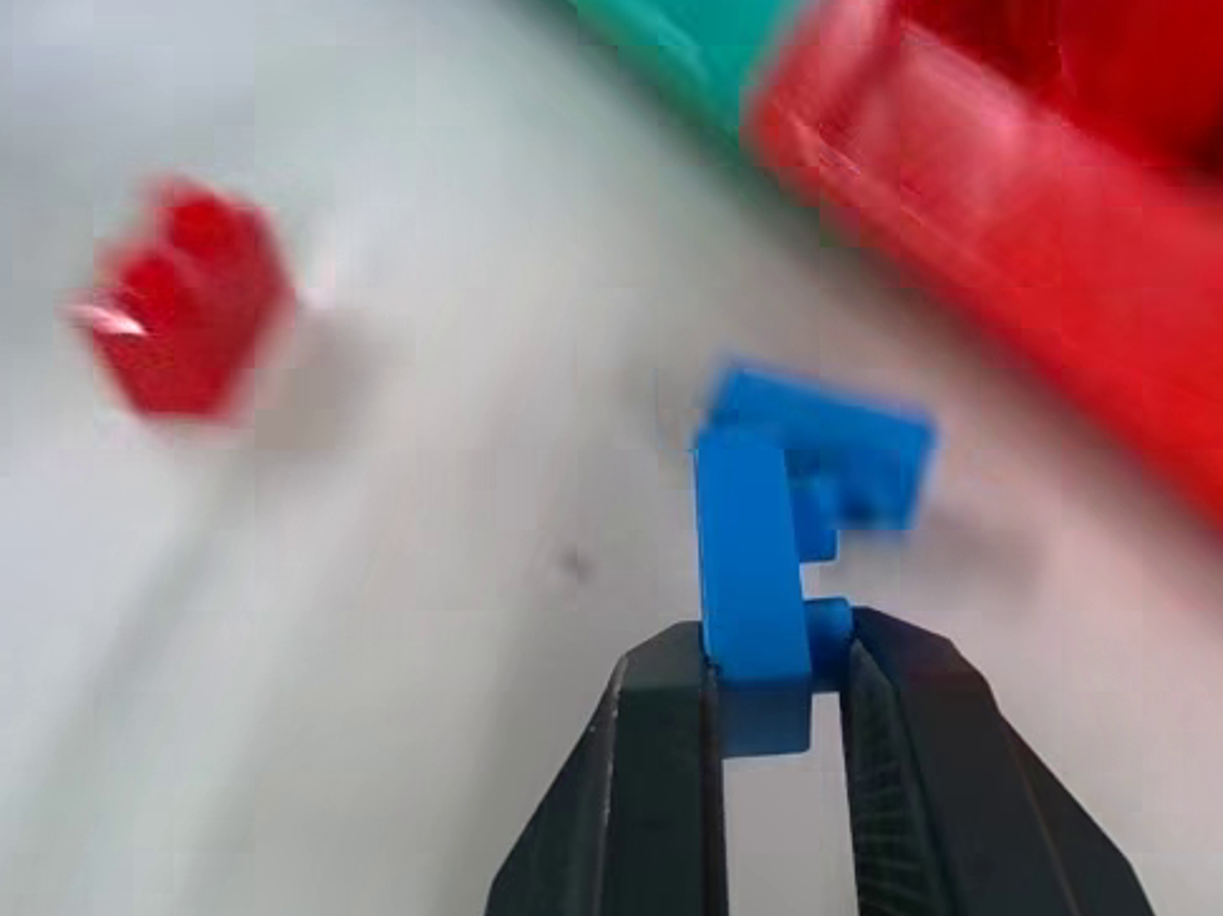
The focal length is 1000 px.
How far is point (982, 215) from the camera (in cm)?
13.6
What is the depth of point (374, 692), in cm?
13.1
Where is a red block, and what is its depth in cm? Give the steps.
Position in the image: (180, 306)
Endpoints: (124, 393), (257, 212)
Apparent span = sqrt((257 - 124)**2 + (393 - 212)**2) = 225 px
Actual span ~ 3.5 cm
Depth = focal length * actual span / apparent span = 1000 * 3.5 / 225 = 15.6 cm
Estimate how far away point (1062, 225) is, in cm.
12.8
